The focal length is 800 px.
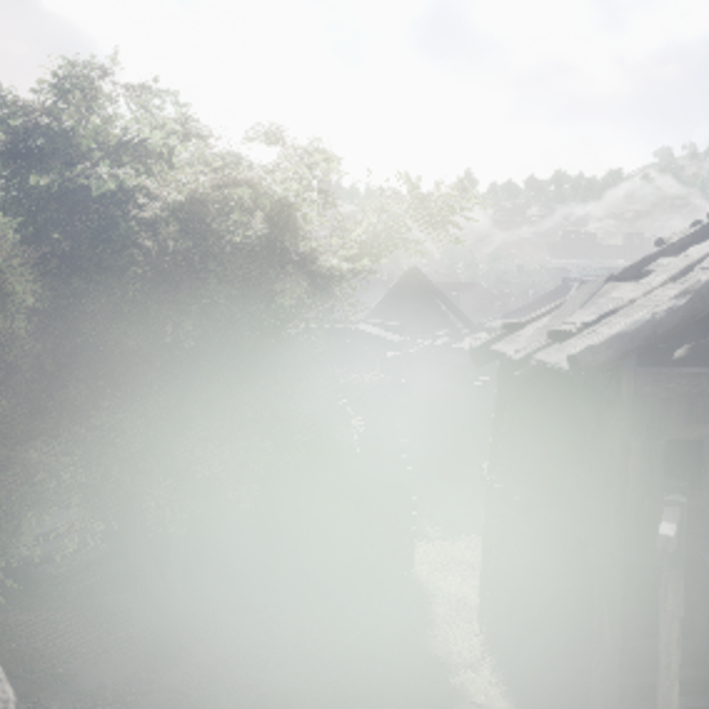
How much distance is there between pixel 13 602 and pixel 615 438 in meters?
13.7

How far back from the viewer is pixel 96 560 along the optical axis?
20923 millimetres

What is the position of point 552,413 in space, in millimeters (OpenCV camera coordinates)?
(3776, 1069, 14971)

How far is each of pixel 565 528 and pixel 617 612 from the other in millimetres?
1719

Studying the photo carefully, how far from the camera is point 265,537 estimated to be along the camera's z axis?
988 inches

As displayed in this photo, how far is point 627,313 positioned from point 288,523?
13647 millimetres

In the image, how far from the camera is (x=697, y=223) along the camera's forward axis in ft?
60.2

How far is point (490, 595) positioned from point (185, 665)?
6.46 meters

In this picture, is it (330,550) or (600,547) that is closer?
(600,547)

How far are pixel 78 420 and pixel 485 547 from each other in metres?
9.19

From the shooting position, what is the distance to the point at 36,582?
2011 cm

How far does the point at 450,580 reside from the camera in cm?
2306

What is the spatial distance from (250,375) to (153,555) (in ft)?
31.9

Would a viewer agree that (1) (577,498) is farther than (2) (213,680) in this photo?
No

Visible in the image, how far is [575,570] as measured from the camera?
1545 centimetres

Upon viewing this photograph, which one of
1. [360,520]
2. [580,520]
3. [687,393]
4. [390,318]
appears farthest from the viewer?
[390,318]

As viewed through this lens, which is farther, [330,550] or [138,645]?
[330,550]

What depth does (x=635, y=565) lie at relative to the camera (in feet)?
42.0

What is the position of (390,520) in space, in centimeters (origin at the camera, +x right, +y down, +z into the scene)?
(112, 466, 2319)

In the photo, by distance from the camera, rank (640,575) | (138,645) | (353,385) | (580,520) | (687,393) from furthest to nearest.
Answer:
1. (353,385)
2. (138,645)
3. (640,575)
4. (580,520)
5. (687,393)

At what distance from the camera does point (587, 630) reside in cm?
1557

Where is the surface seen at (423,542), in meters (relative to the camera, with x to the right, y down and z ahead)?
(2.29, 5.94, 26.02)

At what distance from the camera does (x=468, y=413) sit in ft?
110
